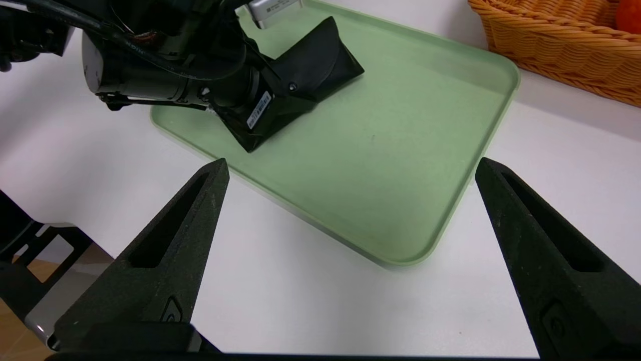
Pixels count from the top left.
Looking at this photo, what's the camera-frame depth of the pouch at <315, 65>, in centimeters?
36.2 cm
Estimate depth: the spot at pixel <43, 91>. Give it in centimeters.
48.4 cm
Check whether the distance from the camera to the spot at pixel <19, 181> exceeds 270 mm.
Yes
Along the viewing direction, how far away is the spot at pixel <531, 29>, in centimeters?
28.7 cm
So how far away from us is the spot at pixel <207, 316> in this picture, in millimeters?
307 mm
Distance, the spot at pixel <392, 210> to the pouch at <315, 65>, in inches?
7.1 in
